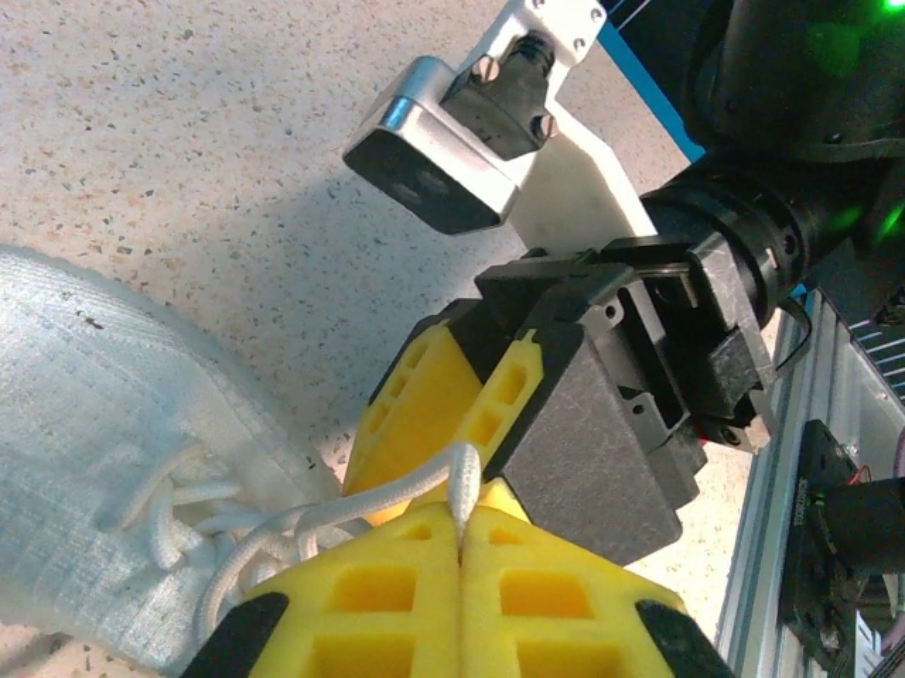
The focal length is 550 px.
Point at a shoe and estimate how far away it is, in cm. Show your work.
Location: (146, 451)
Edge pixels: (81, 640), (184, 323)
Apparent size = sqrt((184 - 81)^2 + (640 - 323)^2) = 333 px
True size: about 9.3 cm
Depth = focal length * true size / apparent size = 550 * 9.3 / 333 = 15.4 cm
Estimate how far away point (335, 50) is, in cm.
30.8
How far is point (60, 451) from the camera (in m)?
0.15
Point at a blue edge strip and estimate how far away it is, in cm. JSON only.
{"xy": [617, 48], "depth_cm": 57.7}
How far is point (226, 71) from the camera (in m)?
0.26
